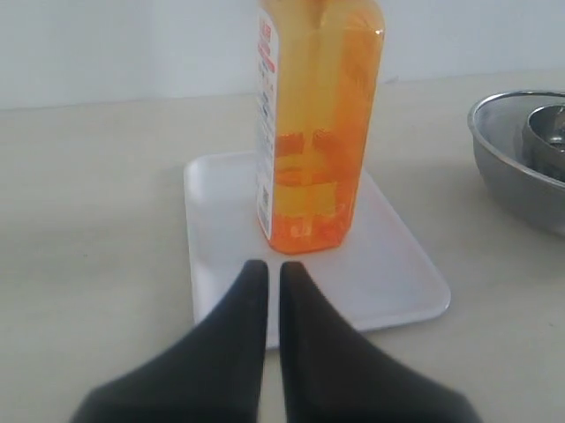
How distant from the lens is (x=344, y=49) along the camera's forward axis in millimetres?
281

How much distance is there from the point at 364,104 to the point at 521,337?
0.663 feet

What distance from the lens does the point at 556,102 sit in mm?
479

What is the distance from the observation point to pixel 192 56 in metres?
0.63

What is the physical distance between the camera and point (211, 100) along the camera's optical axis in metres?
0.67

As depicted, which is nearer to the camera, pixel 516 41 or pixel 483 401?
pixel 483 401

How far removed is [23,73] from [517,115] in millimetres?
627

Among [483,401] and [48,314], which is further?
[48,314]

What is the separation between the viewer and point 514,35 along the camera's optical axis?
72.1cm

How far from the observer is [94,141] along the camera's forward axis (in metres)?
0.56

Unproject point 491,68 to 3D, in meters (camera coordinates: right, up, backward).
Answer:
(0.359, 0.211, -0.749)

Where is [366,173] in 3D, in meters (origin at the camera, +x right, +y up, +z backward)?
(0.095, 0.021, -0.482)

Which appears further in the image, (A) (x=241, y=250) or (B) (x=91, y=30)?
(B) (x=91, y=30)

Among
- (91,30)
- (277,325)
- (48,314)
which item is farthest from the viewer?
(91,30)

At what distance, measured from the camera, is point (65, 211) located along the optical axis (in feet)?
1.43

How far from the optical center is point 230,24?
0.61 m

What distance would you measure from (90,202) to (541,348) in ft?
1.36

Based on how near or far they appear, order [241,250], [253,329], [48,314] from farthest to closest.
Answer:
1. [241,250]
2. [48,314]
3. [253,329]

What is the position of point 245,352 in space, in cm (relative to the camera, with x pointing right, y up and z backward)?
(-0.6, -2.6, -7.1)

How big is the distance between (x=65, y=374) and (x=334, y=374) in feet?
0.95

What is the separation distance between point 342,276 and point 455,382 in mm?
113

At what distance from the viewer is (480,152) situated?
0.41 meters

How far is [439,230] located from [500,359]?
0.14 m
